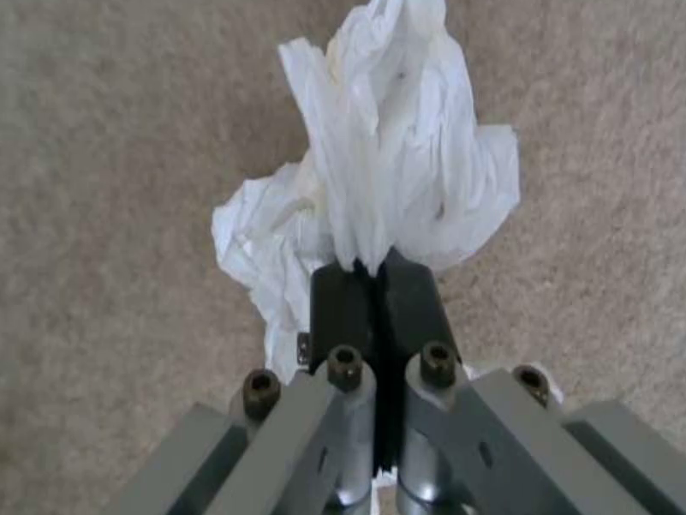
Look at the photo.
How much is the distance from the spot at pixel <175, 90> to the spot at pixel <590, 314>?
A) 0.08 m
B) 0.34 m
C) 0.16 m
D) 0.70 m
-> C
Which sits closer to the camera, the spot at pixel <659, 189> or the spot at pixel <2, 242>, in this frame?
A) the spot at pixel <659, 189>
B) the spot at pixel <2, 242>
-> B
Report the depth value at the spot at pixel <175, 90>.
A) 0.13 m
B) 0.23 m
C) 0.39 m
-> A
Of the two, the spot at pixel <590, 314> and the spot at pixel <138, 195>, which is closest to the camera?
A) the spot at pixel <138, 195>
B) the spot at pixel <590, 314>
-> A
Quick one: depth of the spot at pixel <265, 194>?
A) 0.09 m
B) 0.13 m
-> B
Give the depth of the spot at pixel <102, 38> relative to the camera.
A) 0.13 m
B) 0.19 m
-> A
